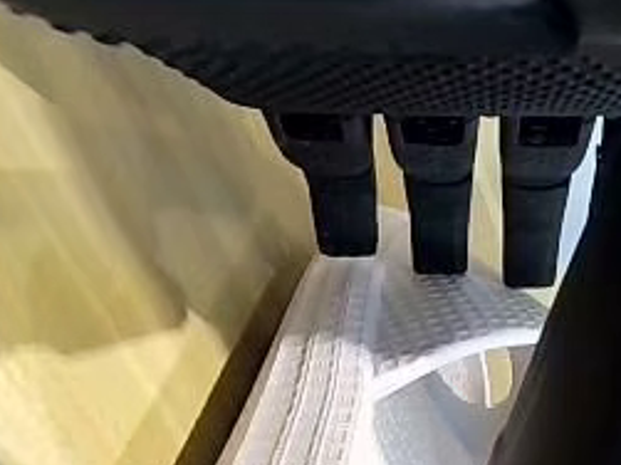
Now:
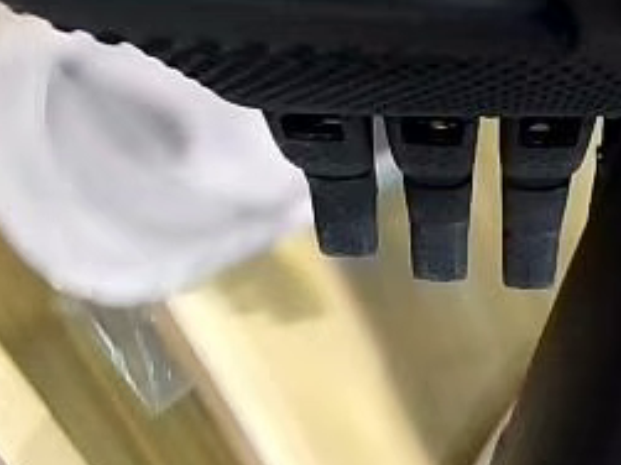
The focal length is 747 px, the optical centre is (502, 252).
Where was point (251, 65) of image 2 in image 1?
on the gripper
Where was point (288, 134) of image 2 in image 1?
on the gripper
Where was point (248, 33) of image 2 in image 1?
on the gripper
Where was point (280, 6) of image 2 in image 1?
on the gripper
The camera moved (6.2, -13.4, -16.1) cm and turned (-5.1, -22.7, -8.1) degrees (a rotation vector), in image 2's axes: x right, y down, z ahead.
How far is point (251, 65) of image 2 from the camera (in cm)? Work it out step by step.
In image 1: it moves with the camera, so can't triangulate
Depth: about 7.8 cm
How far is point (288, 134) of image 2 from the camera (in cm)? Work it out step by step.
In image 1: it moves with the camera, so can't triangulate
Depth: about 12.3 cm
